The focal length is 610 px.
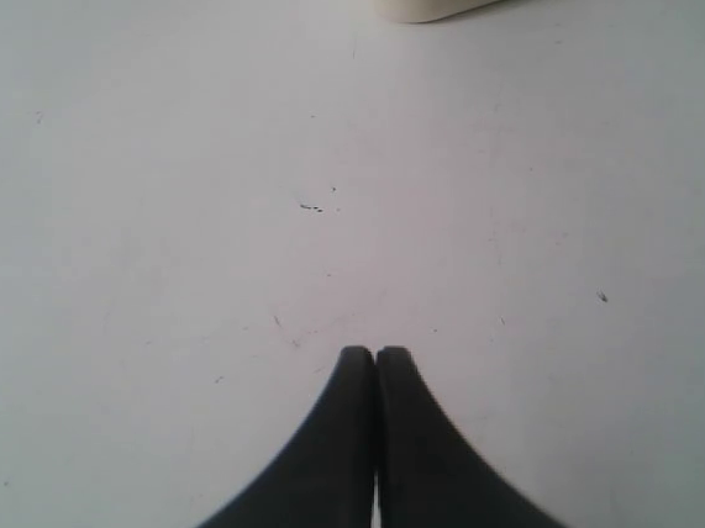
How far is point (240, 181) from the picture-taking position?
34.8 centimetres

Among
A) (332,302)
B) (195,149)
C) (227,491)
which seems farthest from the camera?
(195,149)

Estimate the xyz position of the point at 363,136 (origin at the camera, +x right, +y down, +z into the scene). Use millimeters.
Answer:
(6, -74, 347)

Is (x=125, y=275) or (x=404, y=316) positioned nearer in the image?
(x=404, y=316)

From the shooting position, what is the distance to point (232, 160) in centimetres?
36.2

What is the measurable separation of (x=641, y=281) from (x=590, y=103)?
0.389 ft

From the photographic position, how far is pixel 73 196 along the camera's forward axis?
0.380 meters

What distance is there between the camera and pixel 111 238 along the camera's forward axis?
1.132ft

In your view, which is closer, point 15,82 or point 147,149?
point 147,149

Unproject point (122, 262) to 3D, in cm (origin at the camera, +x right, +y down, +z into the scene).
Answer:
(-12.3, -0.1, 33.0)

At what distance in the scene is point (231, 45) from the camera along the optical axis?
0.454 metres

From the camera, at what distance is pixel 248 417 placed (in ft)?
0.822

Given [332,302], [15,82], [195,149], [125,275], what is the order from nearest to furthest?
[332,302], [125,275], [195,149], [15,82]

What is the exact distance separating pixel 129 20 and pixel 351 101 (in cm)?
27.0

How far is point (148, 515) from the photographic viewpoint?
23.5 cm

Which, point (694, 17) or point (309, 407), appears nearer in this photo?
point (309, 407)

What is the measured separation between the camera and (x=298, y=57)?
0.418 m

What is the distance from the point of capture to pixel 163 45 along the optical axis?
47.9 centimetres

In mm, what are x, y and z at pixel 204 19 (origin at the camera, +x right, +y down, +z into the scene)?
(-121, -200, 492)

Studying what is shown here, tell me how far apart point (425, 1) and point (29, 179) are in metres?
0.282

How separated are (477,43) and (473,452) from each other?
341 mm

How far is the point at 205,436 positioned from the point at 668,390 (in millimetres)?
175

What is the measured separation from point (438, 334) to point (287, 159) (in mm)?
152
